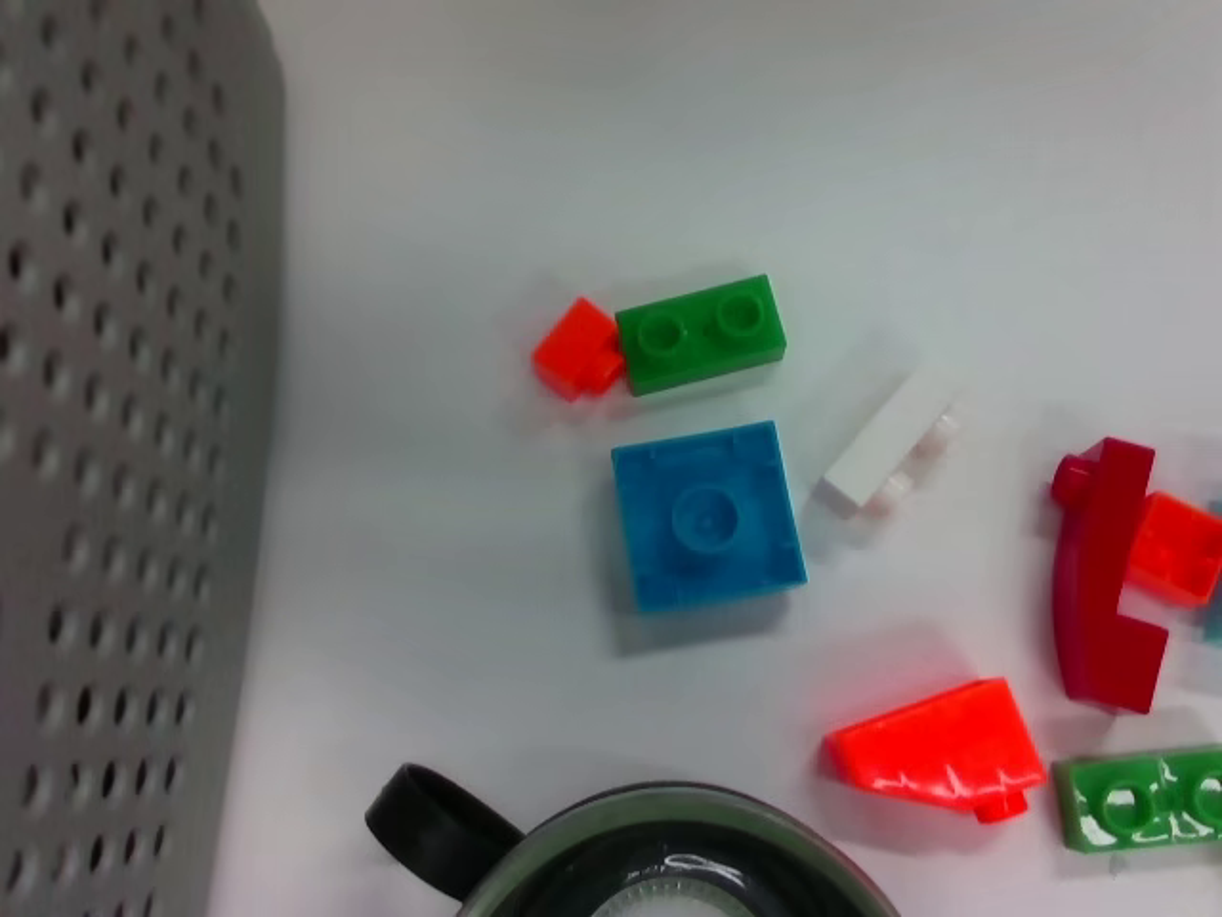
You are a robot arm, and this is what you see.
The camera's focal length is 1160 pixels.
Measured side to side, is the blue block at (711, 533) larger than 0.02 metres?
=> yes
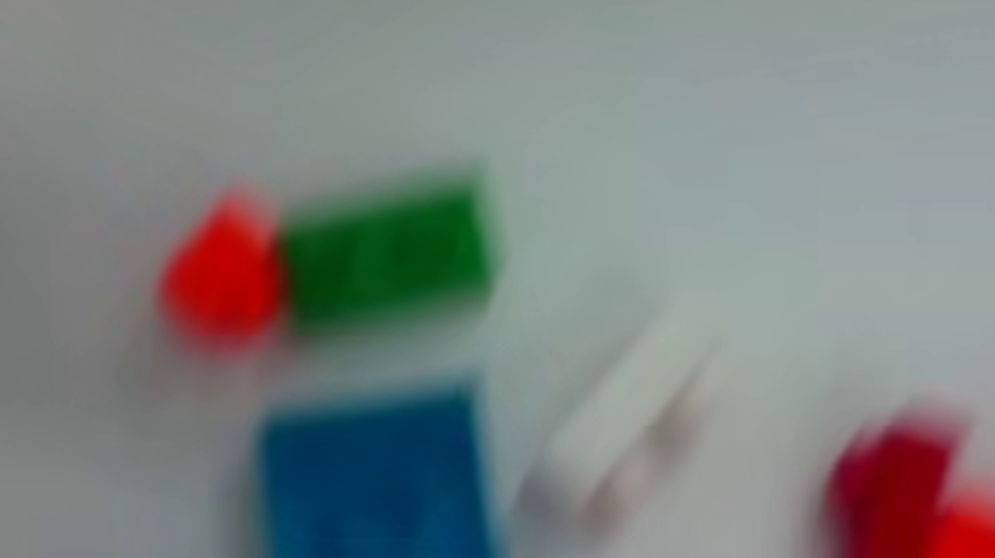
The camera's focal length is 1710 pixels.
Measured side to side, is the white block at (641, 415) larger than 0.03 metres?
=> no
